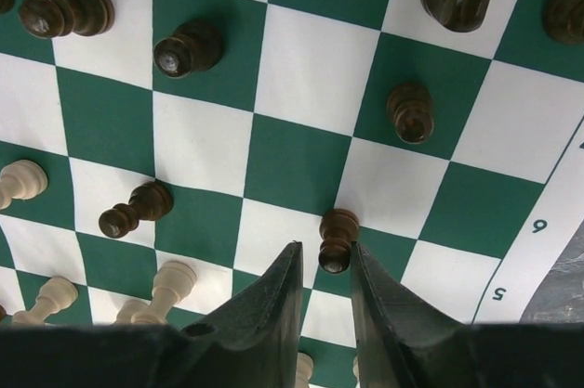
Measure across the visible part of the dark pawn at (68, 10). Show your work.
Actual size ≈ 2.7 cm
Edge pixels: (18, 13), (113, 8)
Size in the image = √((113 − 18)² + (13 − 8)²) = 95 px
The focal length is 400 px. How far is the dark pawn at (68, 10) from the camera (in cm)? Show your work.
Distance from the camera = focal length × actual size ÷ size in the image = 400 × 2.7 ÷ 95 = 11.4 cm
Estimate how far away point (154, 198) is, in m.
0.16
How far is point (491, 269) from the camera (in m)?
0.17
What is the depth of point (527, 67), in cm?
12.9
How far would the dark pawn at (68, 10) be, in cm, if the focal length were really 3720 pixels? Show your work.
Distance from the camera = focal length × actual size ÷ size in the image = 3720 × 2.7 ÷ 95 = 105.7 cm
